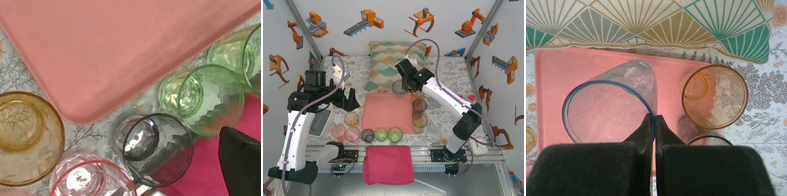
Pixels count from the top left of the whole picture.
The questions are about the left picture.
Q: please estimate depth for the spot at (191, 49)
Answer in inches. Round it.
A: 18 inches.
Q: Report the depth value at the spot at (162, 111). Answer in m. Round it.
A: It's roughly 0.45 metres from the lens.
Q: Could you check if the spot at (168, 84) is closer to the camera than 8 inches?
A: nope
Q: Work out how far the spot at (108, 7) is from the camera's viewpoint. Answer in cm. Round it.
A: The depth is 42 centimetres.
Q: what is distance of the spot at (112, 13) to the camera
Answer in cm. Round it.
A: Approximately 42 centimetres.
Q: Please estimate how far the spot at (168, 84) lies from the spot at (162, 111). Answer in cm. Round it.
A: Around 4 centimetres, point to point.
